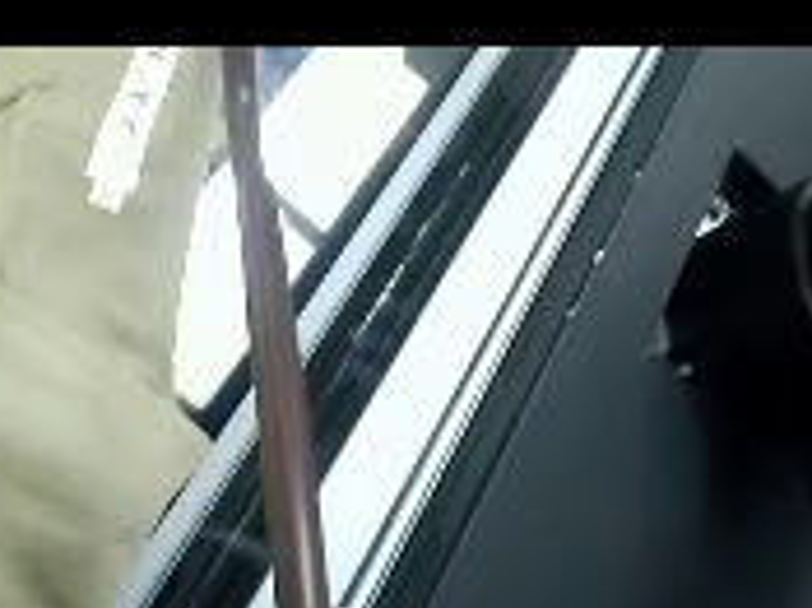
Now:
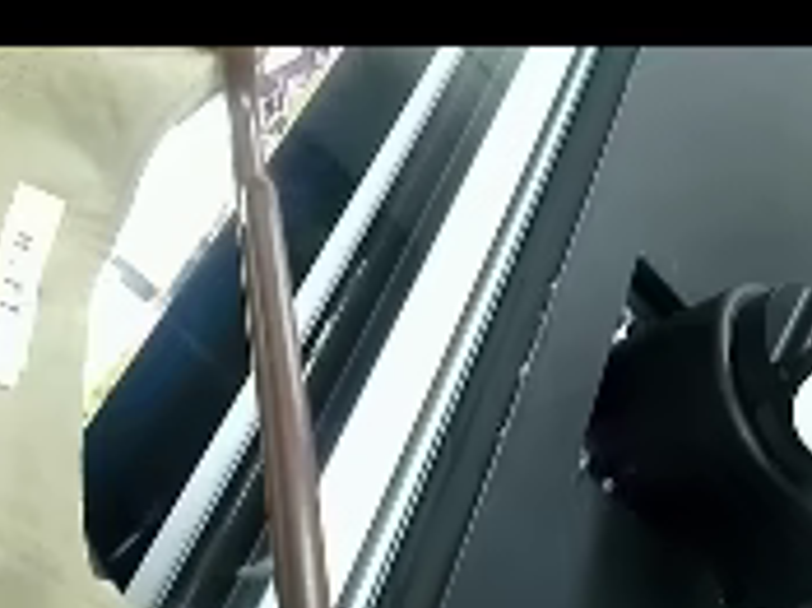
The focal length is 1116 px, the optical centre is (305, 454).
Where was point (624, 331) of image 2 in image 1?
[709, 224]
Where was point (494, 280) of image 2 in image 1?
[579, 173]
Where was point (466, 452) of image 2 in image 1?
[535, 331]
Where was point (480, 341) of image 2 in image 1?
[559, 229]
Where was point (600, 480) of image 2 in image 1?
[678, 364]
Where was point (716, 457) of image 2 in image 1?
[787, 338]
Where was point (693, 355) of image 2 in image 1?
[769, 239]
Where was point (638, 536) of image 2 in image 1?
[713, 419]
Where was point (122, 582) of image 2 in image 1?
[206, 431]
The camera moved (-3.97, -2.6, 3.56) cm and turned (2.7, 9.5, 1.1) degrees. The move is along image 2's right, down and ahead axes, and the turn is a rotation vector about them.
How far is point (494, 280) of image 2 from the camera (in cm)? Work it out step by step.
Match in image 1: (579, 173)
Lens distortion: small
Corrected for the turn = (579, 173) rotated by (-2.7, -9.5, -1.1) degrees = (382, 232)
Disparity in x = 382 - 494 = -112 px
Pixels from centre = 382 - 305 = 77 px
Depth = (focal length · move right - pixels from centre · move ahead) / disparity = (1116 · (-3.97) - 77 · 3.56) / (-112) = (-4430.52 - 274.12) / (-112) = -4704.64 / (-112) = 42.0 cm
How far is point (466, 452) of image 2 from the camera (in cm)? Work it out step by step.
Match in image 1: (535, 331)
Lens distortion: small
Corrected for the turn = (535, 331) rotated by (-2.7, -9.5, -1.1) degrees = (344, 383)
Disparity in x = 344 - 466 = -122 px
Pixels from centre = 344 - 305 = 39 px
Depth = (focal length · move right - pixels from centre · move ahead) / disparity = (1116 · (-3.97) - 39 · 3.56) / (-122) = (-4430.52 - 138.84) / (-122) = -4569.36 / (-122) = 37.5 cm
